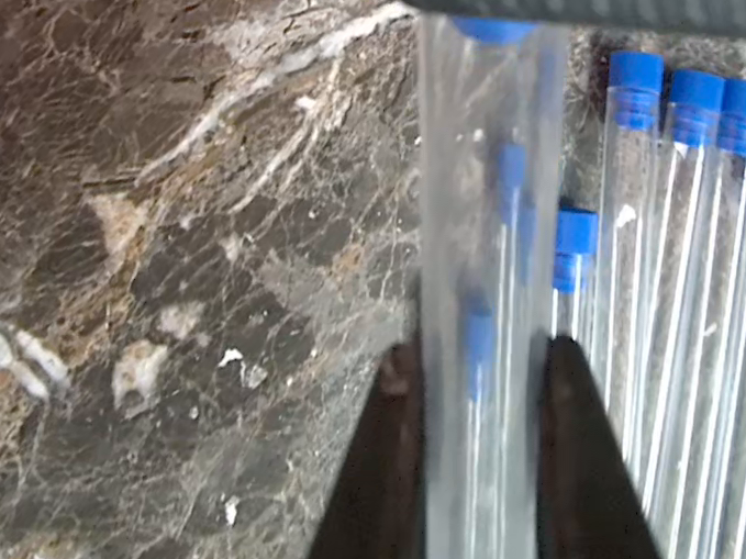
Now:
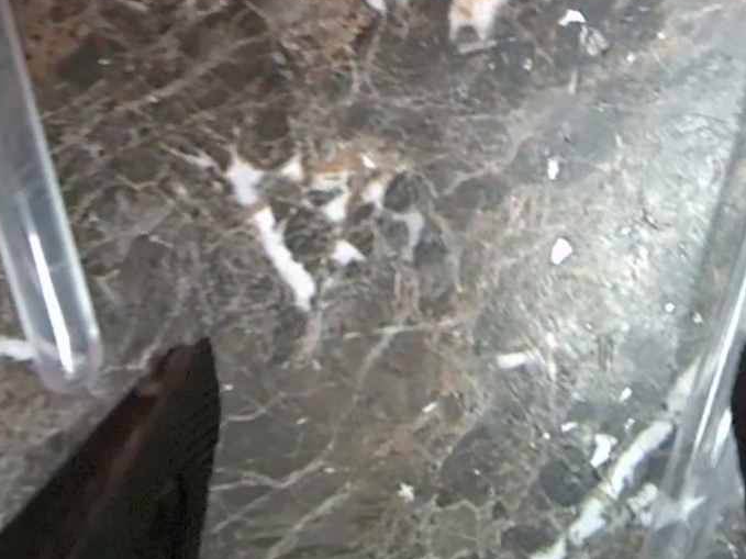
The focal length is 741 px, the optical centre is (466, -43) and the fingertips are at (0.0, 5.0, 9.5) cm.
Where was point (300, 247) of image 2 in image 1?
out of view
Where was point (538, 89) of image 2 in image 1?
[207, 435]
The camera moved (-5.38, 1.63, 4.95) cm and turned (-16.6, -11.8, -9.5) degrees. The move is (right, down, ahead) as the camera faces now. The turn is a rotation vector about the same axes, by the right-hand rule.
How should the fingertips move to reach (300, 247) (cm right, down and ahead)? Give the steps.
Same point in image 1: out of view, so can't triangulate
Depth by eye ≈ 17.7 cm
Right of the camera ≈ -4.0 cm
Down from the camera ≈ 6.5 cm
From the fingertips = (right, down, depth) − fingertips = (-4.0, 6.5, 17.7) − (0.0, 5.0, 9.5) = (-4.0, 1.5, 8.2) cm
Between the fingers? no
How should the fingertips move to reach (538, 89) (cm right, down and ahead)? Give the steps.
Same point in image 1: (207, 435)
Lens distortion: small
With the camera's turn undone = (207, 435) rotated by (16.6, 11.8, 9.5) degrees = (343, 129)
Shift in x = 343 − 538 = -195 px
Pixels from centre = 343 − 466 = -123 px
Depth = (focal length × move right − pixels from centre × move ahead) ÷ shift = (741 × (-5.38) − (-123) × 4.95) ÷ (-195) = (-3986.58 − (-608.85)) ÷ (-195) = -3377.73 ÷ (-195) = 17.3 cm
Right of the camera ≈ 1.7 cm
Down from the camera ≈ 2.9 cm
From the fingertips = (right, down, depth) − fingertips = (1.7, 2.9, 17.3) − (0.0, 5.0, 9.5) = (1.7, -2.1, 7.8) cm
Between the fingers? no
